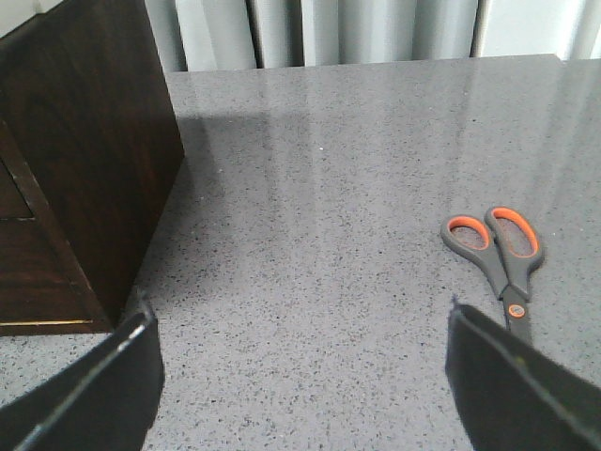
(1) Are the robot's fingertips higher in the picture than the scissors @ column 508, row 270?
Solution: No.
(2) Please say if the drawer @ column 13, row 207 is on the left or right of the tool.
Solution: The answer is left.
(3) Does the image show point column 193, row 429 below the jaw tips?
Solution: Yes.
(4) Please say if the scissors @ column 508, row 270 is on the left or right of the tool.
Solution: The answer is right.
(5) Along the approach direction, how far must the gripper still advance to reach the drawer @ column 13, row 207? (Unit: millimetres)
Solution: About 159 mm.
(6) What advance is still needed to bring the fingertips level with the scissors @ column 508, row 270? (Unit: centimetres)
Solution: Something like 22.3 cm.
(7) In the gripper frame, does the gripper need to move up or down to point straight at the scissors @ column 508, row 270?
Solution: Shift down.
